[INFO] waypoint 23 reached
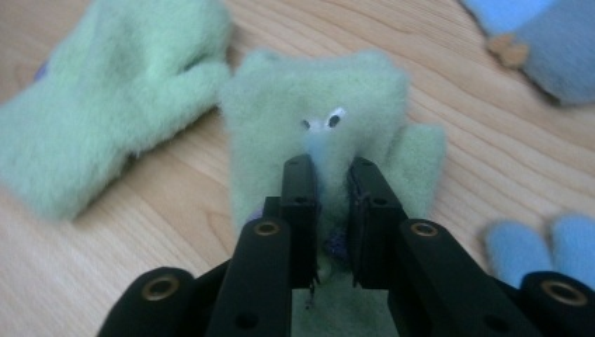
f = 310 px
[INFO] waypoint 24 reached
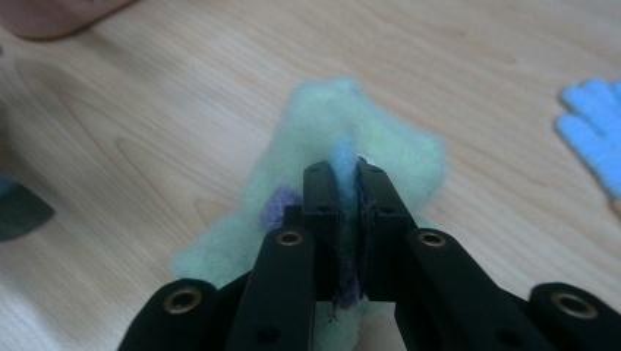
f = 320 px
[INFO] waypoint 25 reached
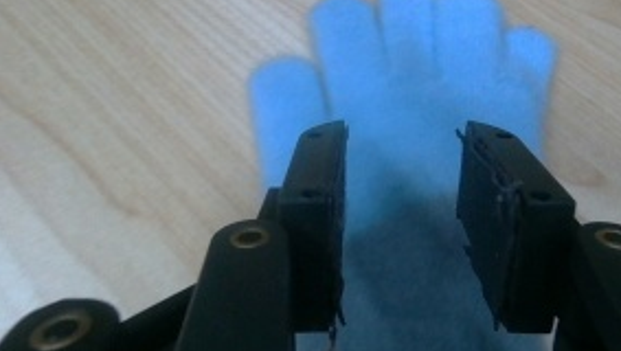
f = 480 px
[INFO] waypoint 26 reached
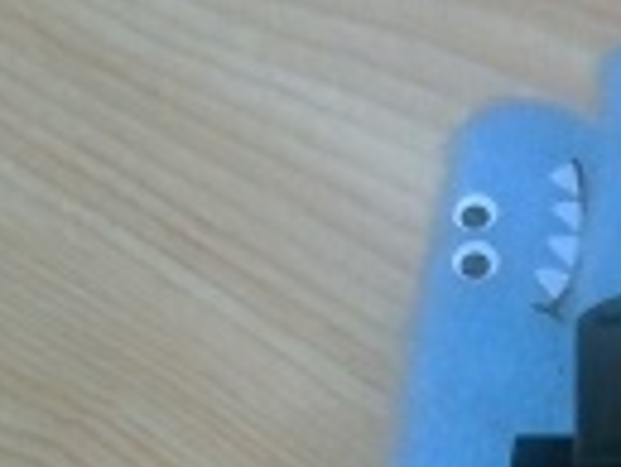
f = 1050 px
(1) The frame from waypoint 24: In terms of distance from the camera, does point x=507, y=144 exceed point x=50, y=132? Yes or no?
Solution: Yes.
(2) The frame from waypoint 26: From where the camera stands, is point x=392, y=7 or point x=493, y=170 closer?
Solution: Point x=493, y=170.
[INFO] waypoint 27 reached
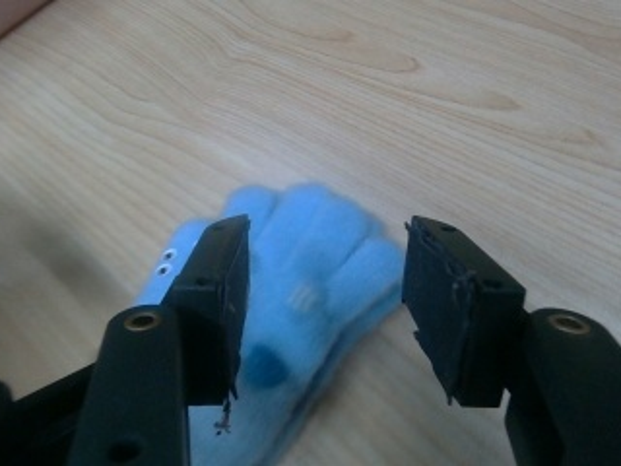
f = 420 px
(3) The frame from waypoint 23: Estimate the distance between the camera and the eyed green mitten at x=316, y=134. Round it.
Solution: Its depth is about 9cm.
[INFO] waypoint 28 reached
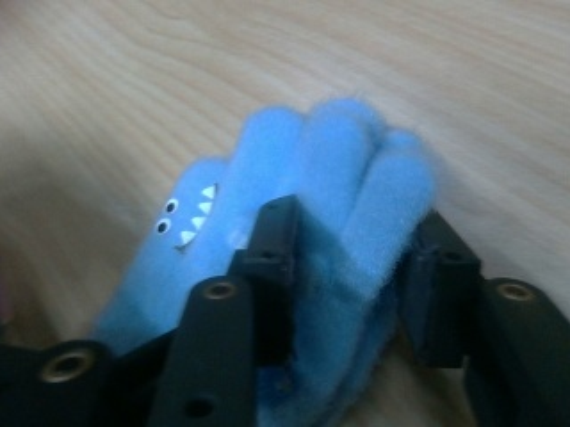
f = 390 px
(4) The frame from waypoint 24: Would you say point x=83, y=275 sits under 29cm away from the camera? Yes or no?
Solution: Yes.
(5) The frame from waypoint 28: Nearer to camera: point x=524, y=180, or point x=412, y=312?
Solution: That would be point x=412, y=312.
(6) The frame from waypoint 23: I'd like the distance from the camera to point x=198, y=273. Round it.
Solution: 11cm or so.
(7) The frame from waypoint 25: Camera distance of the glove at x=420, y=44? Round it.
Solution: The glove at x=420, y=44 sits about 13cm away.
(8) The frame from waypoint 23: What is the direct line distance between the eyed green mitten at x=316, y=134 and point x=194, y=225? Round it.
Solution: 6cm
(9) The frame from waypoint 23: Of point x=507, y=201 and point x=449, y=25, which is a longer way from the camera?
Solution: The more distant is point x=449, y=25.
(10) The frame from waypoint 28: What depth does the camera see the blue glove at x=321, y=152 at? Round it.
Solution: The camera is 9cm from the blue glove at x=321, y=152.
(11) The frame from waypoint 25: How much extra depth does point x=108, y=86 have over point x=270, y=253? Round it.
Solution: By about 7cm.
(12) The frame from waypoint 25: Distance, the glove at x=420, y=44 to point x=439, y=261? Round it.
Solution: That's roughly 7cm.
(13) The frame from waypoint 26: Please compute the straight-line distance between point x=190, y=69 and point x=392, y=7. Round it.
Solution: Close to 4cm.
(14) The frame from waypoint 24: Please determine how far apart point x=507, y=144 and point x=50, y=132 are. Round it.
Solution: Close to 26cm.
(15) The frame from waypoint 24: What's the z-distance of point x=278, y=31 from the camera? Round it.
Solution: I'd say 22cm.
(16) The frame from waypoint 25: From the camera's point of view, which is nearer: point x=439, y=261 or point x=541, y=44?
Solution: Point x=439, y=261, I think.
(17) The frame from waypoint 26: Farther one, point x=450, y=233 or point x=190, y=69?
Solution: Point x=190, y=69 is deeper.
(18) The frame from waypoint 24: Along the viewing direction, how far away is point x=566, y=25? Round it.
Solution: Point x=566, y=25 sits about 26cm away.
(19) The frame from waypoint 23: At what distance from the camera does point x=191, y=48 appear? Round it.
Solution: Approximately 12cm.
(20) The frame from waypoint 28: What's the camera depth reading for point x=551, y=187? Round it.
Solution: Around 10cm.
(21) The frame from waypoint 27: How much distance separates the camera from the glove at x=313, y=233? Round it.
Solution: 16cm.
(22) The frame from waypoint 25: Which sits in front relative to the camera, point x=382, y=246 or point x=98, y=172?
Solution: Point x=382, y=246, I think.
